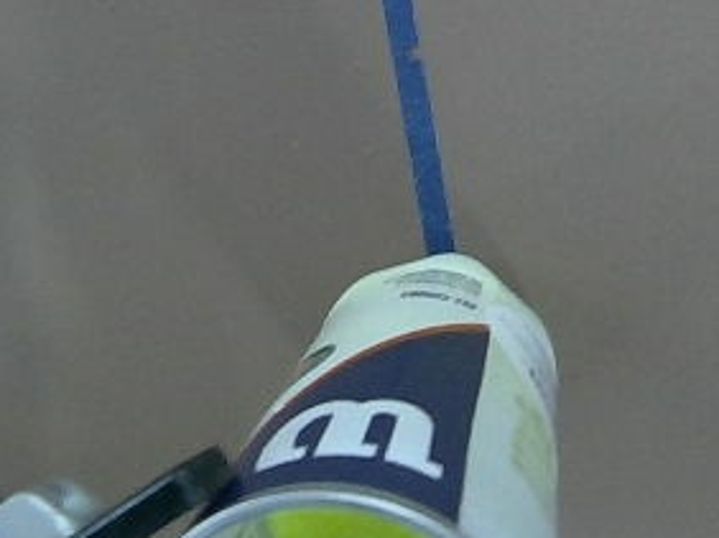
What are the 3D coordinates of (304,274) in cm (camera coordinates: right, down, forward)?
(-1.9, 0.2, 41.0)

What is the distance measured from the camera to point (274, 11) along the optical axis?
0.40 m

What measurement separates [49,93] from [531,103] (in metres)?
0.17

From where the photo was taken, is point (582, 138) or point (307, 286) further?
point (307, 286)

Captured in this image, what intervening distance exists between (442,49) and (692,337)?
0.12 m

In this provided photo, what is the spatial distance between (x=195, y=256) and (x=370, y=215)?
6.5cm

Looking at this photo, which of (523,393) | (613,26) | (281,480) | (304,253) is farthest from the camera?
(304,253)

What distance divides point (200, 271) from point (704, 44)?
185 mm

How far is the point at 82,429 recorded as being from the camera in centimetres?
43.5

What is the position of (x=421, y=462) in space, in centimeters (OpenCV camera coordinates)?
(1.1, 3.5, 21.8)

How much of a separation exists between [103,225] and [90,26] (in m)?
0.07

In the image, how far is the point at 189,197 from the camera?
0.41m

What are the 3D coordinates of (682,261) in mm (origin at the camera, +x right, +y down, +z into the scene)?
(103, -3, 387)

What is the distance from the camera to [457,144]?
393 mm

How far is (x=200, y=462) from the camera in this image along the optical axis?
8.47 inches

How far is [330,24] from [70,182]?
0.365 ft

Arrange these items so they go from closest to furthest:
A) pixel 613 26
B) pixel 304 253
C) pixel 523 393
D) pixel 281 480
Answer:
pixel 281 480 → pixel 523 393 → pixel 613 26 → pixel 304 253

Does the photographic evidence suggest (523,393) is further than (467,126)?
No

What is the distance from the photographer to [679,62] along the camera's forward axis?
37.6 cm

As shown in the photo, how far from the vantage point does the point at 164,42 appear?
40.5 cm

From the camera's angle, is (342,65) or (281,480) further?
(342,65)

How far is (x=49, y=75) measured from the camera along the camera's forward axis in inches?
16.31

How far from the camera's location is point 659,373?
0.39m
